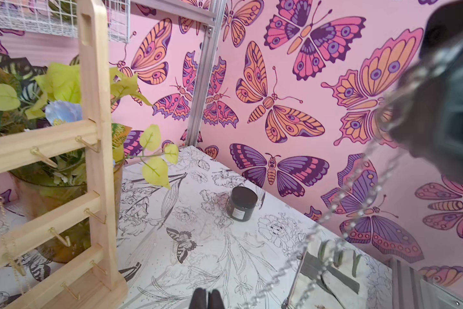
Query: If a horizontal line swept up the image from its bottom edge, which would it touch first, the hook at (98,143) or the dark jar?
Result: The dark jar.
Query: If someone looks at a mirrored copy of this photo, which side, left or right, should they search for the hook?
Result: Right.
Query: Which direction, right or left, in the image should the dark jar be carried to place it onto the hook?
Result: Left.
Query: If the screen darkens row by row starting at the top, which of the hook or the dark jar goes dark first?
Result: The hook.
Query: Someone says the dark jar is nearer to the camera than the hook. Are they right?
Result: No.
